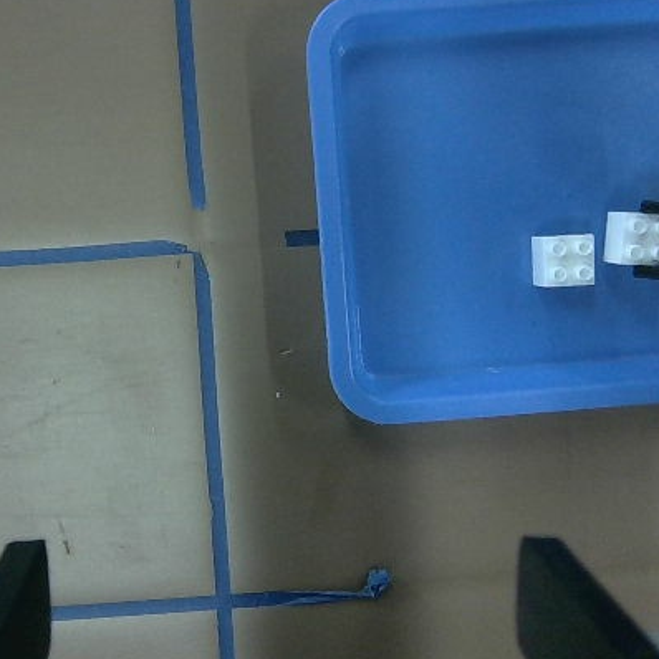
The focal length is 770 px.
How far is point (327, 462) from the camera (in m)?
0.510
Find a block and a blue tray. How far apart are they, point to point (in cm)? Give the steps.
Block: pixel (563, 259), depth ≈ 48.1 cm
Blue tray: pixel (490, 115), depth ≈ 49.6 cm
Gap in the image plane ≈ 10.2 cm
Depth gap = 49.6 - 48.1 = 1.5 cm
Distance = √(gap in the image plane² + depth gap²) = √(10.2² + 1.5²) = 10.3 cm
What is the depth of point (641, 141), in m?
0.497
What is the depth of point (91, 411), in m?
0.509
